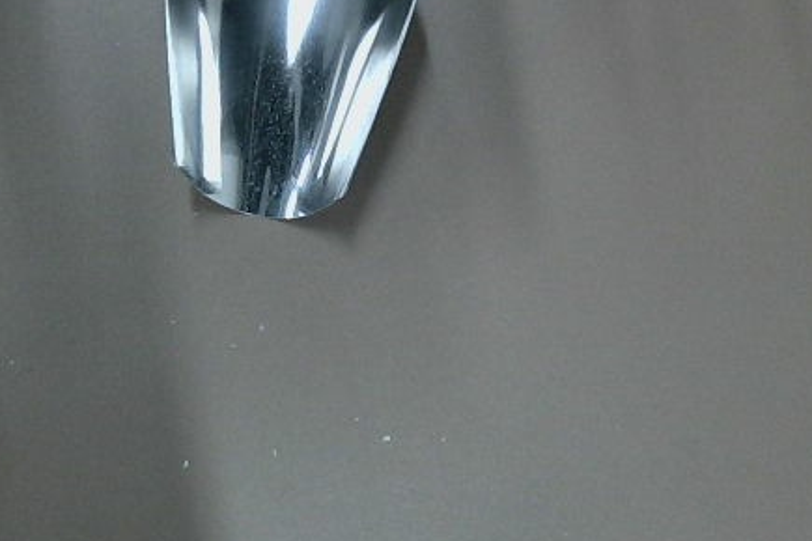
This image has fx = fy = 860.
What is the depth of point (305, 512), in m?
0.35
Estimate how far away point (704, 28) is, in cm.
36.6
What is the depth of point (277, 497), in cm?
35.1
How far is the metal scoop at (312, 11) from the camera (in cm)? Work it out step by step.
Actual size ≈ 9.3 cm
Edge pixels: (167, 11), (411, 11)
Apparent size = 411 - 167 = 244 px
Distance = focal length × actual size / apparent size = 860 × 9.3 / 244 = 32.8 cm
